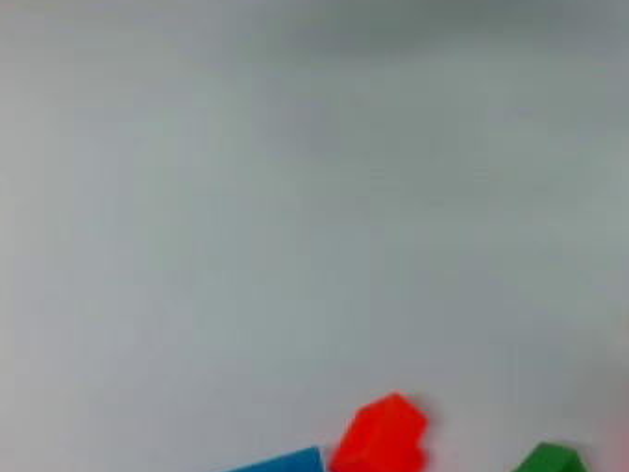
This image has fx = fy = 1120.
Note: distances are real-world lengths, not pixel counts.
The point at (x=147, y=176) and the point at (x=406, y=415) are 10.3 cm apart.
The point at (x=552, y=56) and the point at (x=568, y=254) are 7.1 cm apart.
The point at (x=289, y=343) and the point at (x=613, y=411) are 7.3 cm apart.
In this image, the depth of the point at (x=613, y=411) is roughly 23.7 cm.
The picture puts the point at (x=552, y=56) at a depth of 31.0 cm.
